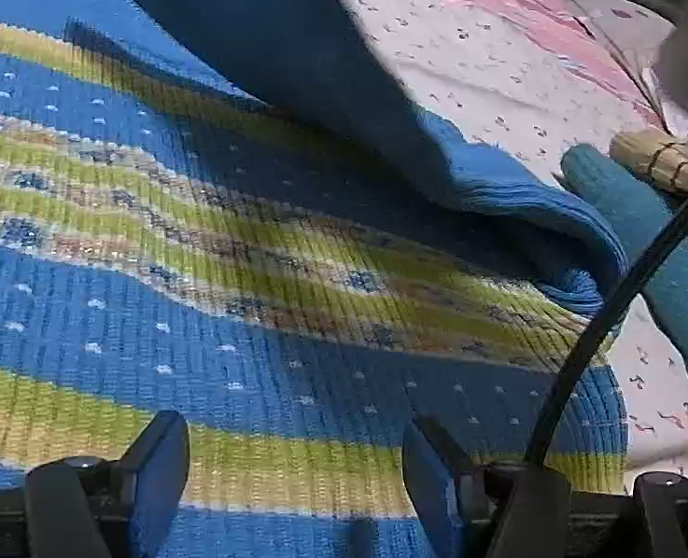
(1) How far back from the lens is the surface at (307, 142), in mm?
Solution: 299
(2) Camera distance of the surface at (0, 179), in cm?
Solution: 18.4
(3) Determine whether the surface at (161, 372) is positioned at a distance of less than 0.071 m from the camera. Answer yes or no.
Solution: No.
